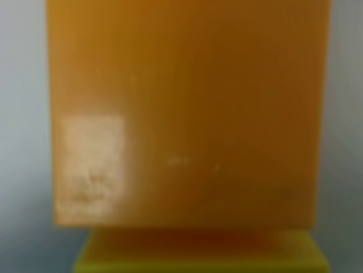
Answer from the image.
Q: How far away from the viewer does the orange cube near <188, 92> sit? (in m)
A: 0.084
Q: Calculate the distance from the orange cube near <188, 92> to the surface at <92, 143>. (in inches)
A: 0.7
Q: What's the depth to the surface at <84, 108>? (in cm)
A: 8.5
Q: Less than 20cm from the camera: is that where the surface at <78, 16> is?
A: Yep
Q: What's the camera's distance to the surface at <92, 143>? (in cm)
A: 8.6
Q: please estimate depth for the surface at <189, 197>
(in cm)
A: 8.7
